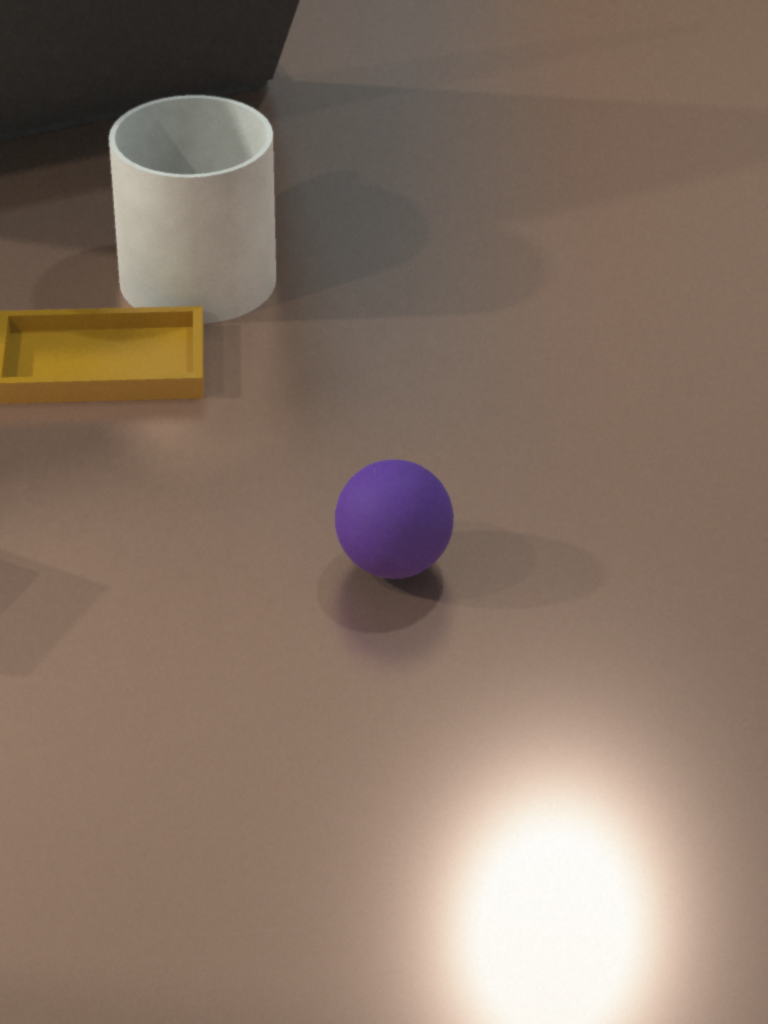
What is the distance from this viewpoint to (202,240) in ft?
4.110

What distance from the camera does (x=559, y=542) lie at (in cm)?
114.2

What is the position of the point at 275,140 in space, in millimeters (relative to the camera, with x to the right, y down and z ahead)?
(-67, -230, 1443)

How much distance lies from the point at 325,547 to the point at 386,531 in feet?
0.206

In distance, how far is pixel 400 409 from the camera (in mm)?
1226

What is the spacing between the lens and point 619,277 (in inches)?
52.23

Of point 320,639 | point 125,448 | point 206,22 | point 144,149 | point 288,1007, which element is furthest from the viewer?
point 206,22

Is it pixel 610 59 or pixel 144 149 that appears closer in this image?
pixel 144 149

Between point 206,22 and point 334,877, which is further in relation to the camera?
point 206,22

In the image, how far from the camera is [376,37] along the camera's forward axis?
1550 mm

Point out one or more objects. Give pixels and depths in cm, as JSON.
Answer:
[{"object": "tray", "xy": [101, 354], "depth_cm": 125.7}, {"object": "ball", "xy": [394, 519], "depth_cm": 108.1}]

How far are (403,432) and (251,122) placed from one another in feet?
0.680

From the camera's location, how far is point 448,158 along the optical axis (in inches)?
56.23

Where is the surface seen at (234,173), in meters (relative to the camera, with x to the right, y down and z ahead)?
(-0.079, -0.179, 1.235)

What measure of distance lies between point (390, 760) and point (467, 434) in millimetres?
242

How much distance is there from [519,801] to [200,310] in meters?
0.390

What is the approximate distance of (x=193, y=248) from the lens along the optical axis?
4.118 feet

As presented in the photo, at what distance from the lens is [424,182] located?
140.6 cm
